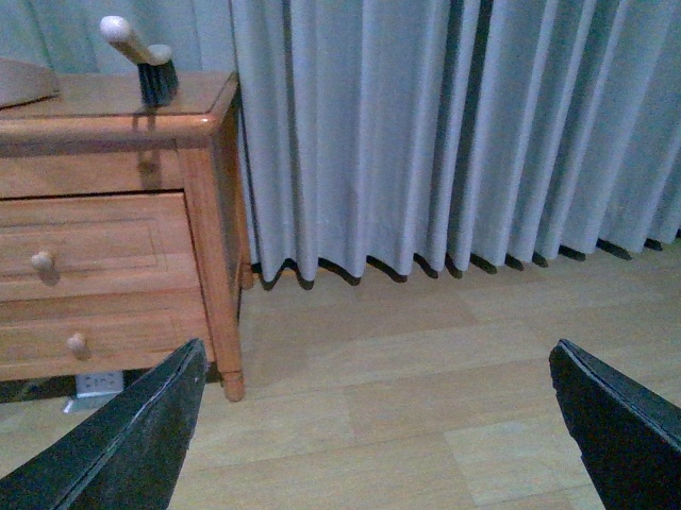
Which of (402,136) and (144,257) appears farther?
(402,136)

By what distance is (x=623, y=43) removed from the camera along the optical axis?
0.863m

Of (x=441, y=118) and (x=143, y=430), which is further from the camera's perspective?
(x=441, y=118)

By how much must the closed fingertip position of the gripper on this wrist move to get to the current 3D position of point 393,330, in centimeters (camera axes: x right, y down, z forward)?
(11.2, 14.0, 87.3)

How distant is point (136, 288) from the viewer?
1.950 feet

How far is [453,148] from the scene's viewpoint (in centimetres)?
90.2

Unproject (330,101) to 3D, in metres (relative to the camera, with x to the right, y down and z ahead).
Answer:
(-0.021, -0.317, 0.843)

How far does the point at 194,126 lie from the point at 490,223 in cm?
76.0

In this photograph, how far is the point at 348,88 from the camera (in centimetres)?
83.1

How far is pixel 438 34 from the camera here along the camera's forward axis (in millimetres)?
789

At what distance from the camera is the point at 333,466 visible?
2.211ft

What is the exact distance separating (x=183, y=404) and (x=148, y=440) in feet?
0.043

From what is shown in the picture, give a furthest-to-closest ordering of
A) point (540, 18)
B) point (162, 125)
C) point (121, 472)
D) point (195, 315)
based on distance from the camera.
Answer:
point (540, 18), point (195, 315), point (162, 125), point (121, 472)

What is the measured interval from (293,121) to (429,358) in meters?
0.562

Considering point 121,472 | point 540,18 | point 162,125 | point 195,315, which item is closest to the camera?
point 121,472

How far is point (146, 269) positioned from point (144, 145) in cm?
17.1

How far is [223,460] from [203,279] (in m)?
0.305

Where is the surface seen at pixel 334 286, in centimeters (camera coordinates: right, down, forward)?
(-1.7, 6.9, 111.9)

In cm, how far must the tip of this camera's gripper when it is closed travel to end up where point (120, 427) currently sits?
5.4

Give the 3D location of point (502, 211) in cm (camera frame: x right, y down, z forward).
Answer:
(37.9, -11.3, 99.1)

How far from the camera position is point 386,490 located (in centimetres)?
64.0

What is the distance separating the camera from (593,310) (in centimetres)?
102.4

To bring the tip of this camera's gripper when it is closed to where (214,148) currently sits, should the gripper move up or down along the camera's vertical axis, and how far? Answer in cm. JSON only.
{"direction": "up", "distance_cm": 17.5}

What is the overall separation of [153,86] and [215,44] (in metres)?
0.269

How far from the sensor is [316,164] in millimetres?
861

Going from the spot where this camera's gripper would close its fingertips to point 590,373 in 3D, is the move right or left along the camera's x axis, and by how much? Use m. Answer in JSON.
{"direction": "right", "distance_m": 0.043}

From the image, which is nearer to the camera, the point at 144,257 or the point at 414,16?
the point at 144,257
